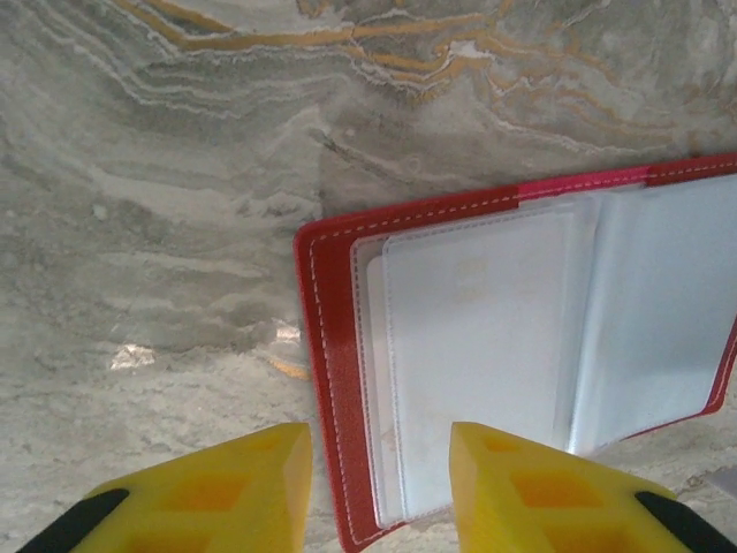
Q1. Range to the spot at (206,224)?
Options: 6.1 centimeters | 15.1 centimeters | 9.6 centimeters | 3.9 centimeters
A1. 9.6 centimeters

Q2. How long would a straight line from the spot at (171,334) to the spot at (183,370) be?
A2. 1.0 centimeters

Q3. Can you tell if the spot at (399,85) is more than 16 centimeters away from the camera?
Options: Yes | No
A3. No

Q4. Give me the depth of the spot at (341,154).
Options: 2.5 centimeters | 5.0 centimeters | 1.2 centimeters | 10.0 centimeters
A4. 10.0 centimeters

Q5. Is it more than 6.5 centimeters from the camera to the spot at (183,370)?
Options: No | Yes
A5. Yes

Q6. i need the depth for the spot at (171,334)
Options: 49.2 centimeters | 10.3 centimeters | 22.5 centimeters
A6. 10.3 centimeters

